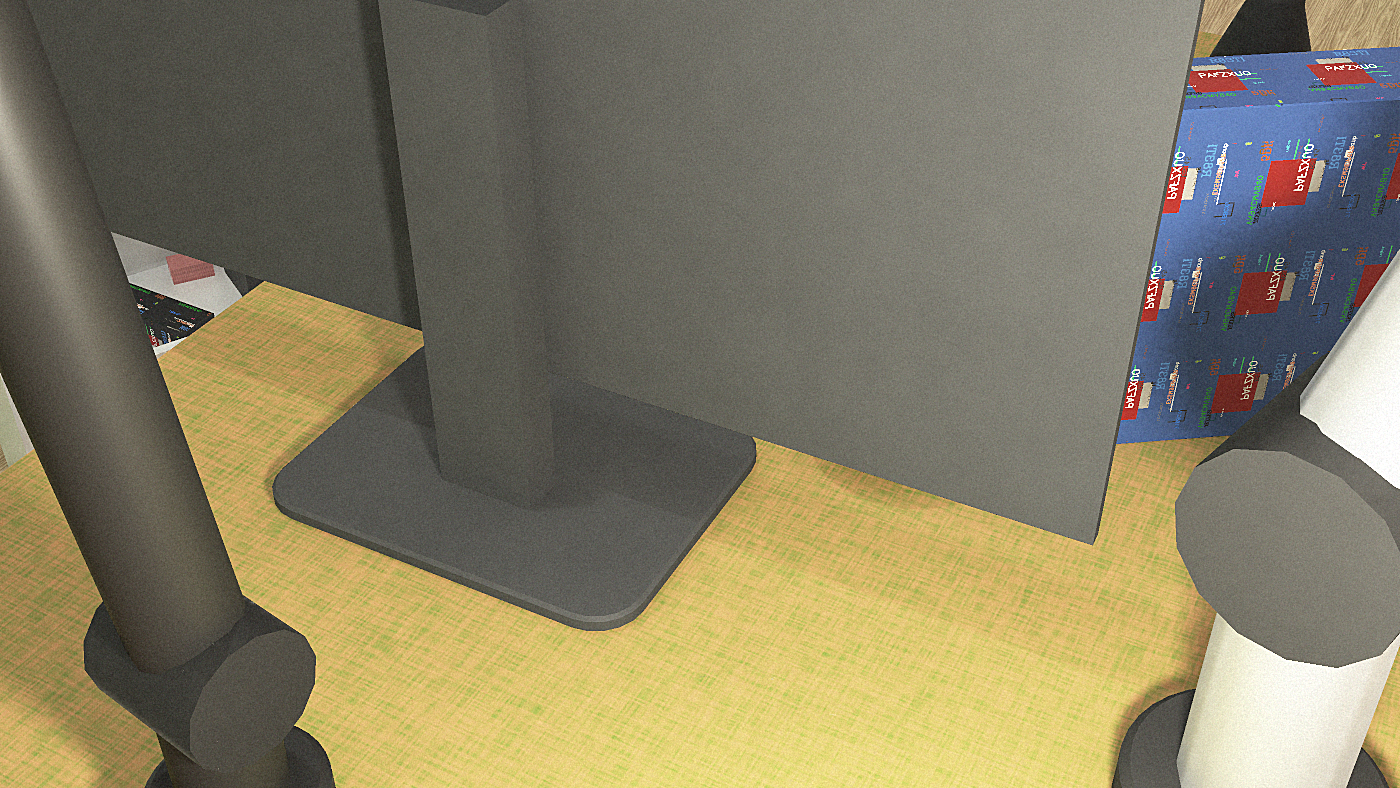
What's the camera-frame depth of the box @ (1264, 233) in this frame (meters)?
0.794
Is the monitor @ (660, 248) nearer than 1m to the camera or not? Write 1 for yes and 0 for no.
1
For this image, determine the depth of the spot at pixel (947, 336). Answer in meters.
0.660
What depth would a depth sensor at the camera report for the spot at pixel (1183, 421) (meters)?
0.864
